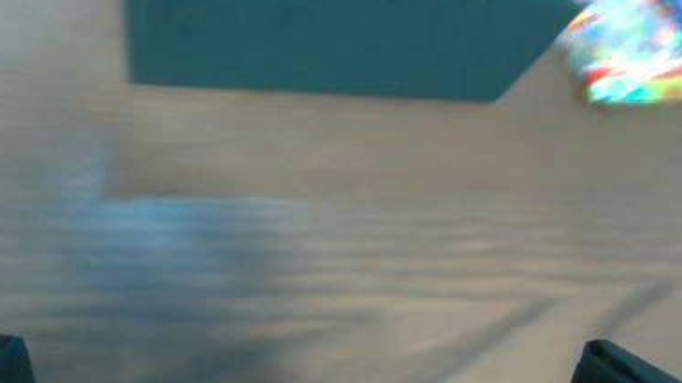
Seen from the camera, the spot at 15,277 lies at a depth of 19.0 cm.
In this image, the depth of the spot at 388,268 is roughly 25.5 cm.
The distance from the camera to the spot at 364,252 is 25.4 cm.
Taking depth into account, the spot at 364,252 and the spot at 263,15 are 10.7 cm apart.
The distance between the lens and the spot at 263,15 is 22.5 cm.
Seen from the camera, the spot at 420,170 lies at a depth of 29.2 cm.
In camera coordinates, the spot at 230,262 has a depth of 22.5 cm.
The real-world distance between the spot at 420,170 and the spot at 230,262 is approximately 11.1 cm.
